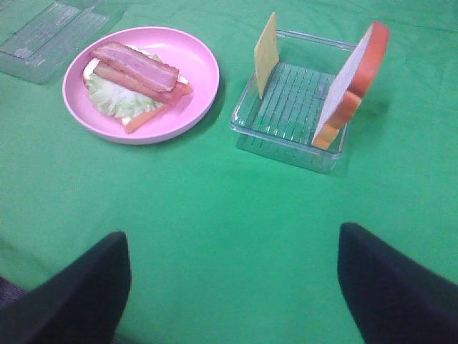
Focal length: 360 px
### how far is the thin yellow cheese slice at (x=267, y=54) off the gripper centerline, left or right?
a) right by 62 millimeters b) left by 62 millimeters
a

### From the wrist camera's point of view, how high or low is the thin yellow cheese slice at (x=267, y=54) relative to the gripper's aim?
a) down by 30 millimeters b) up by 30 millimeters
b

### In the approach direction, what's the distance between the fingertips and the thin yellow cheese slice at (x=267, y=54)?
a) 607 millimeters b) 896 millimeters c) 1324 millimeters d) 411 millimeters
d

